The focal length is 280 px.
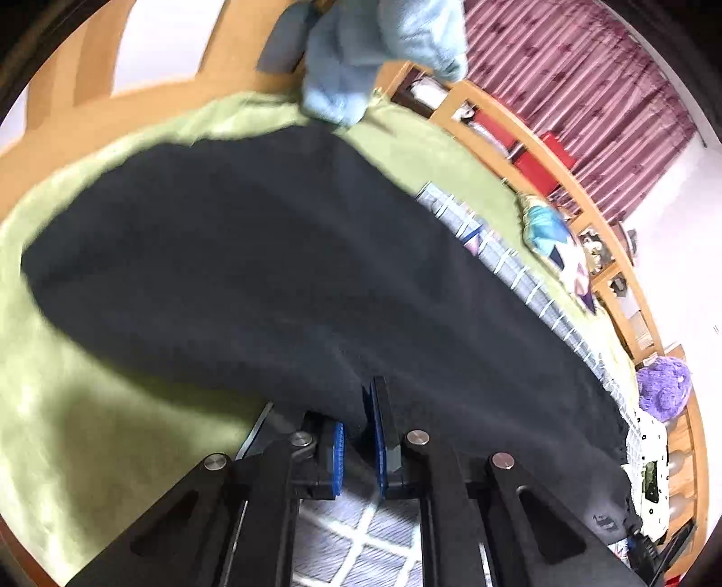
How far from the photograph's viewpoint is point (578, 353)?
40.6 cm

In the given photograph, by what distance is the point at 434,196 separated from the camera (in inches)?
14.98

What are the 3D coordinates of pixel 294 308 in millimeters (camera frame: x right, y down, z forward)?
(-36, -3, 161)

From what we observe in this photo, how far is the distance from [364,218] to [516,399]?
226 mm

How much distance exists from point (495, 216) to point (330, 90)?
0.458 m

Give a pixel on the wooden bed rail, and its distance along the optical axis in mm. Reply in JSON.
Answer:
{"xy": [512, 128], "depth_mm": 652}

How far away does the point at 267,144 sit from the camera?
0.239 metres

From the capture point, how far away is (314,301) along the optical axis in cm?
17.0

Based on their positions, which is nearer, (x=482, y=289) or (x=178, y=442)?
(x=178, y=442)

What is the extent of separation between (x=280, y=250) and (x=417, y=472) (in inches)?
5.92

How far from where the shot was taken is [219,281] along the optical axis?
0.472ft

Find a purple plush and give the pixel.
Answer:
(663,388)

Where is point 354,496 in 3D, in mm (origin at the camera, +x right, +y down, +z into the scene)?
(-1, 100, 130)

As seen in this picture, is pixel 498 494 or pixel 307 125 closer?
pixel 498 494

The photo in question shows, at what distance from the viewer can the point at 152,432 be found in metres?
0.099

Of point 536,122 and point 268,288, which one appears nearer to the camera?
point 268,288

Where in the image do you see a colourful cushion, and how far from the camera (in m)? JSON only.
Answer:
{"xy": [554, 244], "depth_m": 0.571}

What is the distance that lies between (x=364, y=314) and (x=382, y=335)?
0.060 ft

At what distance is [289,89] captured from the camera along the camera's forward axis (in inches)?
15.02

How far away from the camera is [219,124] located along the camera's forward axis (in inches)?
9.92

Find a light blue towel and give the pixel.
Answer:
(379, 53)
